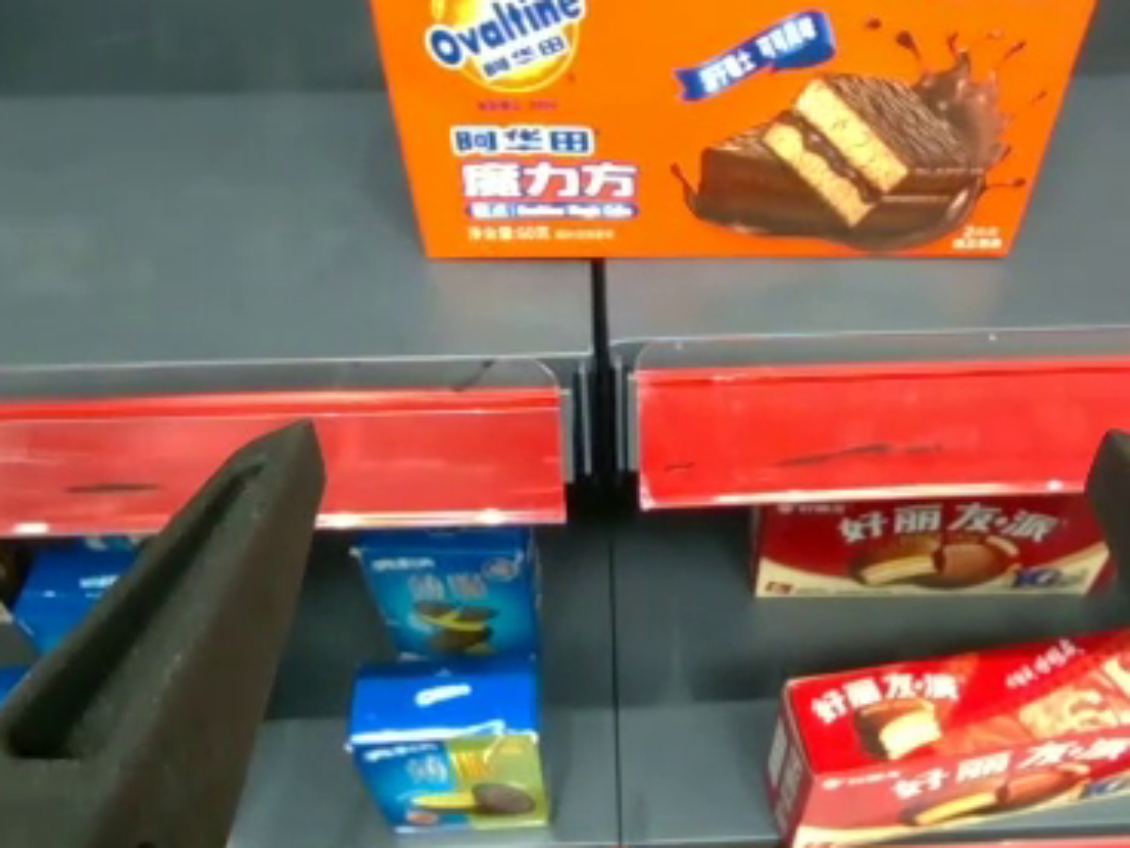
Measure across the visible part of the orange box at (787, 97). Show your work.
Actual span ≈ 17.6 cm
Opposite edges: (393, 97), (1061, 97)
Apparent span = 1061 - 393 = 668 px
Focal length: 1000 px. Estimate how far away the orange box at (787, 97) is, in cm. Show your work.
Depth = focal length · actual span / apparent span = 1000 · 17.6 / 668 = 26.3 cm
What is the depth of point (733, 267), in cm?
30.3
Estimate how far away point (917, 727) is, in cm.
53.2
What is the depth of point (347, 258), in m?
0.30
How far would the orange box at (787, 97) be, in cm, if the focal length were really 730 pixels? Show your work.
Depth = focal length · actual span / apparent span = 730 · 17.6 / 668 = 19.2 cm
